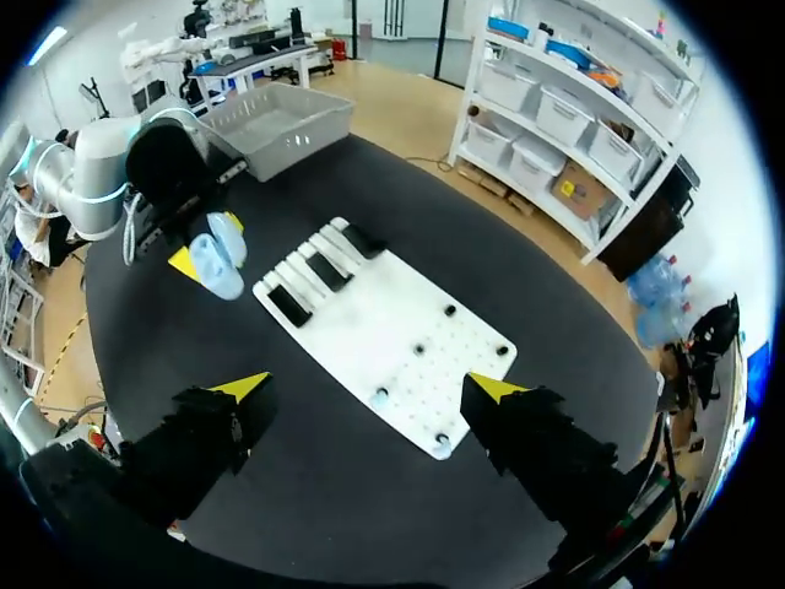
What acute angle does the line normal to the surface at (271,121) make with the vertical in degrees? 3
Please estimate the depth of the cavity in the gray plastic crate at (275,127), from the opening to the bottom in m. 0.078
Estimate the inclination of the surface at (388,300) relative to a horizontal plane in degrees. 1
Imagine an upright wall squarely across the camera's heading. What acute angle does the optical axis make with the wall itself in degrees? 26
